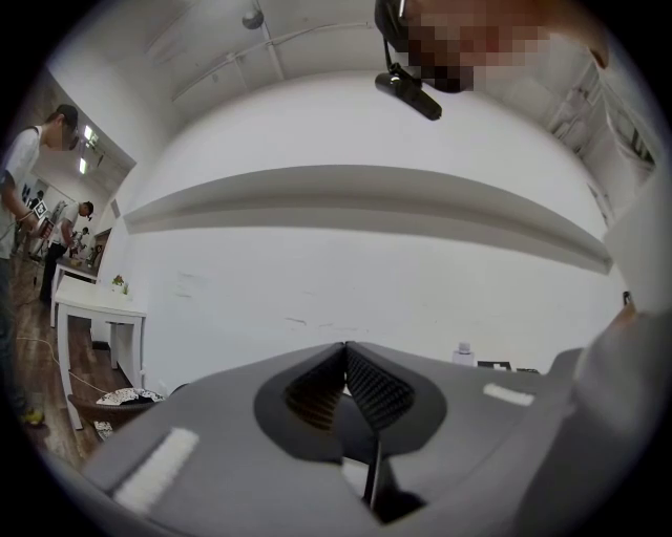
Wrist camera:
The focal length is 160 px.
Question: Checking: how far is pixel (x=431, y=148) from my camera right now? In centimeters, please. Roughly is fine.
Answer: About 45 cm

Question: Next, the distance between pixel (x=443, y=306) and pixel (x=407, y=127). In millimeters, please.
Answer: About 722 mm

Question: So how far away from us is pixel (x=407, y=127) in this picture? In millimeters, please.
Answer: About 498 mm

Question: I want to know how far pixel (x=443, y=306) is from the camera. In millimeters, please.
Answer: About 463 mm

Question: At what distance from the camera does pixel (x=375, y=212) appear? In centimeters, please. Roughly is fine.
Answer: About 59 cm

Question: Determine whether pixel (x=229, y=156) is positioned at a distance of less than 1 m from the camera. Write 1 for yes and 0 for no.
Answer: 1

